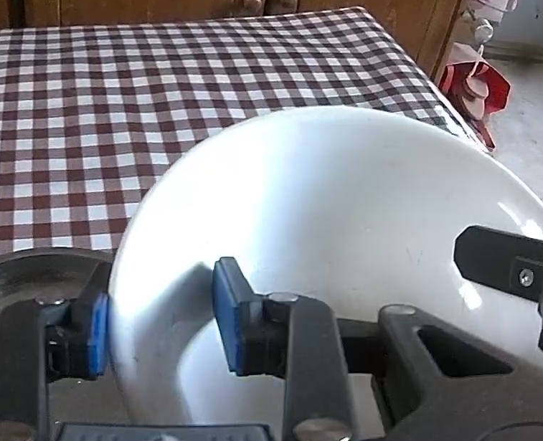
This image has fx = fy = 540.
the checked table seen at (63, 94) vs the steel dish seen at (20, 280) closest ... the steel dish
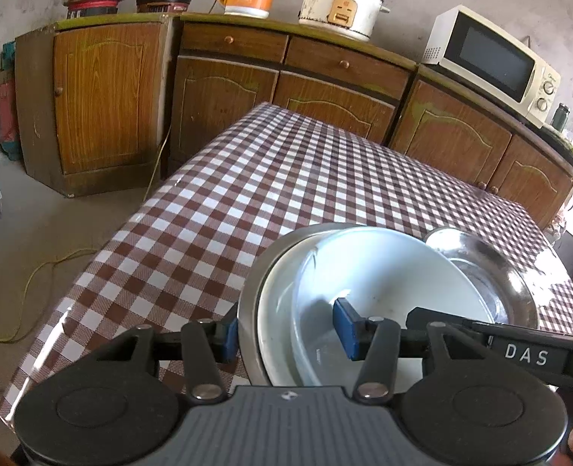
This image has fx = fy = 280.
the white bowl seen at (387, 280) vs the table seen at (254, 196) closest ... the white bowl
